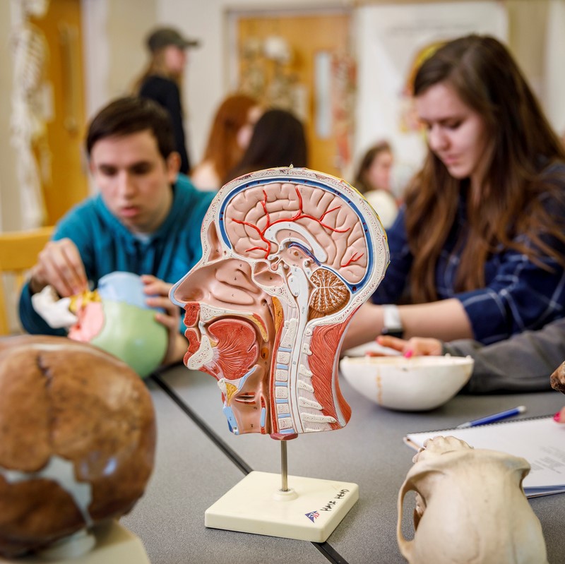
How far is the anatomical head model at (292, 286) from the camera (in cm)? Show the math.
Endpoints: (278, 167), (278, 439)
Real size: about 31.1 cm
Apparent size = 439 - 167 = 272 px
Focal length: about 690 px
Distance from the camera = focal length * real size / apparent size = 690 * 31.1 / 272 = 78.9 cm
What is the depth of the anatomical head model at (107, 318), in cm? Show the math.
Endpoints: (35, 293), (161, 363)
Real size: about 26.6 cm
Apparent size = sqrt((161 - 35)^2 + (363 - 293)^2) = 144 px
Distance from the camera = focal length * real size / apparent size = 690 * 26.6 / 144 = 127.5 cm
